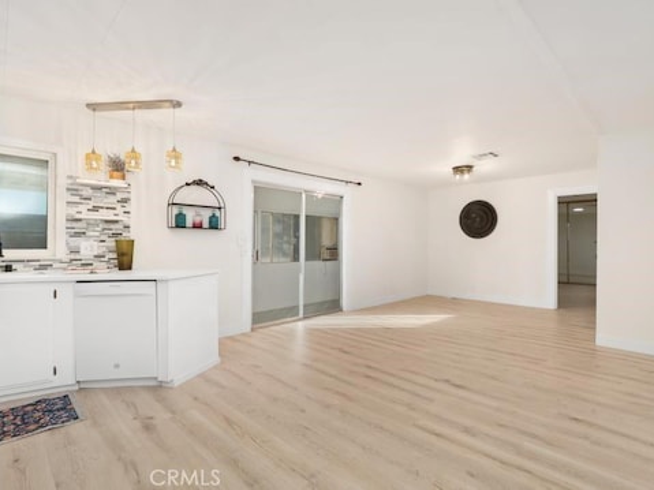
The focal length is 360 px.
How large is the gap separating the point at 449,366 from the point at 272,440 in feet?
6.20

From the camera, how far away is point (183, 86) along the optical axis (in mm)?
3091

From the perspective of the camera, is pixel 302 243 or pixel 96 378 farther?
pixel 302 243

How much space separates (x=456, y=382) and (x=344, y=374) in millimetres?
968

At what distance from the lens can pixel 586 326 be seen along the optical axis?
4.72 meters

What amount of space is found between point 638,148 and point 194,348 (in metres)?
4.93

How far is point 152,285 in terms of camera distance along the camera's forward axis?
3.11 m

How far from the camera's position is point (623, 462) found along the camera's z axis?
175cm

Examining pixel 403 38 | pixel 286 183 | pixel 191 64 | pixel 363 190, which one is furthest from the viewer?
pixel 363 190

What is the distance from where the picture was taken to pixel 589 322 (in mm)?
4964

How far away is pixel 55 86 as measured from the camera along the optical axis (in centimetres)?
319

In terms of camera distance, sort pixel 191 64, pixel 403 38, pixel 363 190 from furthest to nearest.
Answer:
pixel 363 190 → pixel 191 64 → pixel 403 38

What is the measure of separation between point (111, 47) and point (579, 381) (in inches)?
171

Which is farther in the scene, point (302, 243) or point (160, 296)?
point (302, 243)

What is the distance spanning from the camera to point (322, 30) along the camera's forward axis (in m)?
2.18

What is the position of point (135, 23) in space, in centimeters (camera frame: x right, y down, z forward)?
(-112, -132, 225)

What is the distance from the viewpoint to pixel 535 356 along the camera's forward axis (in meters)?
3.52

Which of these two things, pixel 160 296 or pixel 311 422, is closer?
pixel 311 422

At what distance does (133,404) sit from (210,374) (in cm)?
68

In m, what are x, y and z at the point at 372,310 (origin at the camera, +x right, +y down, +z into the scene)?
(0.83, 1.16, 6.34)

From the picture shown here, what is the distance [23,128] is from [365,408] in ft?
12.5

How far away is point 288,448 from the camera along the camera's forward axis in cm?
207

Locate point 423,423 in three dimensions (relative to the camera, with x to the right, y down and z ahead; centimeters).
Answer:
(64, 116, 227)
